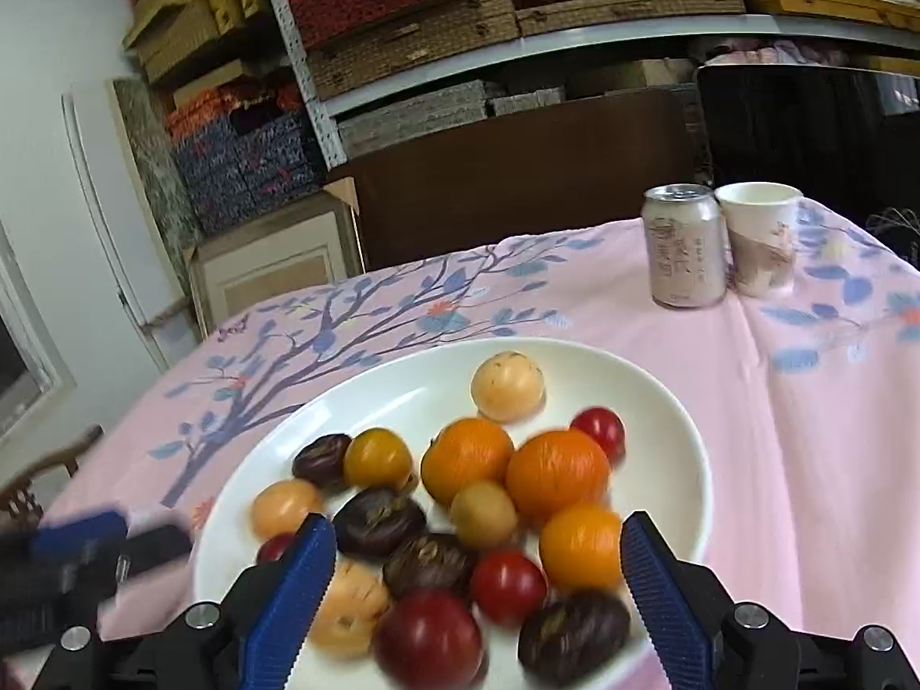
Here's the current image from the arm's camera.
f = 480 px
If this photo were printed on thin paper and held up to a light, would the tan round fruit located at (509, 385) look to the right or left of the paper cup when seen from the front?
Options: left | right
left
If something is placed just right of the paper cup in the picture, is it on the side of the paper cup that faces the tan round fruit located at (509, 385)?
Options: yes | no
no
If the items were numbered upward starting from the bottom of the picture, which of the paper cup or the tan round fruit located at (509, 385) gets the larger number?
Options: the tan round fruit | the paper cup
the paper cup
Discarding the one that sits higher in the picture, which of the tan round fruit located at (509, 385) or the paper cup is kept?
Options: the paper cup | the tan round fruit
the tan round fruit
